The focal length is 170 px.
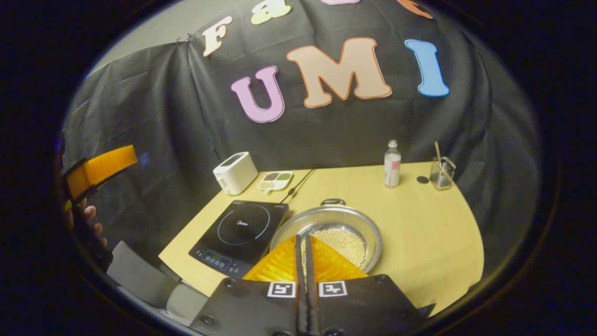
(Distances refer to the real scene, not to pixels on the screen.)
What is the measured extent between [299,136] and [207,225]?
0.601 meters

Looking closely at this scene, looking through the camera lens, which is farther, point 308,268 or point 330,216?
point 330,216

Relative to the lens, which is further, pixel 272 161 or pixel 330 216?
pixel 272 161

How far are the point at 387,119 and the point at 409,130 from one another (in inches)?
4.63

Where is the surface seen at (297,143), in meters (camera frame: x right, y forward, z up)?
(-0.003, 0.743, 0.128)

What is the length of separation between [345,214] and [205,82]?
39.87 inches

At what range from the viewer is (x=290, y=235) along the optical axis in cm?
40.3

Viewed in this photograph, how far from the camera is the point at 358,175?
2.184 ft

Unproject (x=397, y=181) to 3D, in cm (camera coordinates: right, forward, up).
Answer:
(37.1, 52.2, -5.7)

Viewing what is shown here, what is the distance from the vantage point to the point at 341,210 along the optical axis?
41.4 cm

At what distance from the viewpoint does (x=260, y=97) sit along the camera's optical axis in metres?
0.654

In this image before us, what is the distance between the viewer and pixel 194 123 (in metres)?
0.850

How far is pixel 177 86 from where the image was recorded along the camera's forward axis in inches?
26.95

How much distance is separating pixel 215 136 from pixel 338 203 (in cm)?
79.8

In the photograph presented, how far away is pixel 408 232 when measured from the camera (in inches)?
13.33

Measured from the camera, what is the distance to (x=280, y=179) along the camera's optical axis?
29.38 inches

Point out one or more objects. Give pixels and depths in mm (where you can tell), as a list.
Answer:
- white toaster (235,173): 706 mm
- bottle (392,164): 492 mm
- black induction cooktop (241,229): 440 mm
- cable (299,182)
- steel pot (329,234): 420 mm
- stick (437,150): 457 mm

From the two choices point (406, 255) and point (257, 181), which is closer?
point (406, 255)
